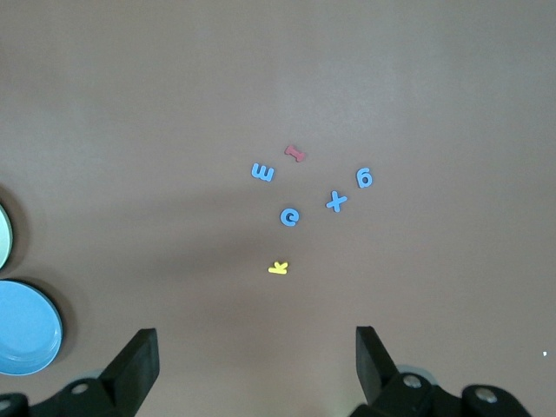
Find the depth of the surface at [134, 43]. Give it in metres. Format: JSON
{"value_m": 0.556}

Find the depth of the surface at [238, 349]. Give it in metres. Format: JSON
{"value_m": 0.658}

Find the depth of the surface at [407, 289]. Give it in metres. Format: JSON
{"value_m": 0.623}

